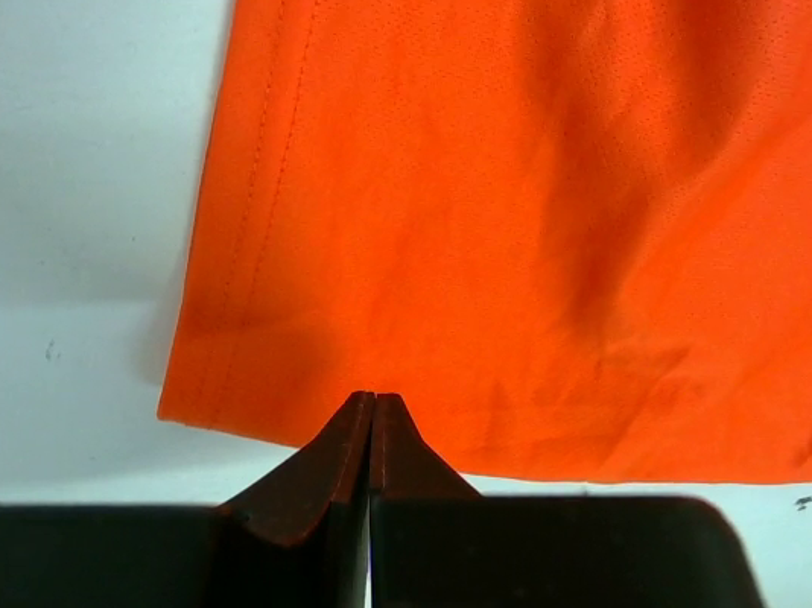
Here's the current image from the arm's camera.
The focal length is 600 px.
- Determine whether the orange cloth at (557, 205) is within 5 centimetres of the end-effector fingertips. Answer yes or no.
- no
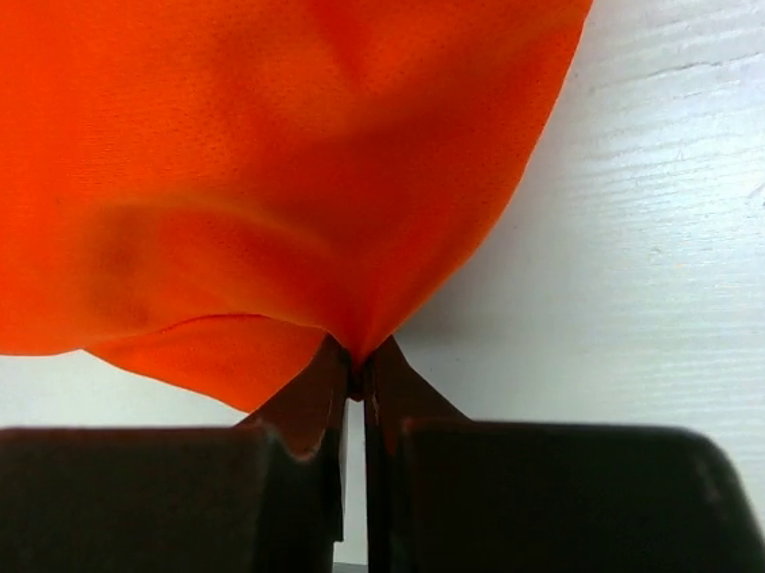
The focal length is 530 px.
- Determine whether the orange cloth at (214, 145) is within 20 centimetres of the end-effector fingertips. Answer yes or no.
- yes
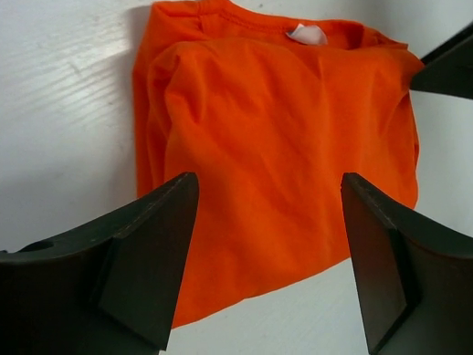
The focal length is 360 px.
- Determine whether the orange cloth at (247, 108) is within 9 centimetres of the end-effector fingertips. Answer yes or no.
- yes
